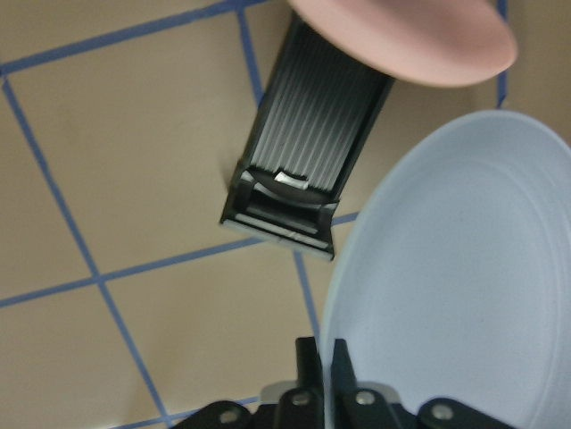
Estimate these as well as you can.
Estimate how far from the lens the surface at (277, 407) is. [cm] 11.0 cm
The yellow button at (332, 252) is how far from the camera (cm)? can't see any yellow button
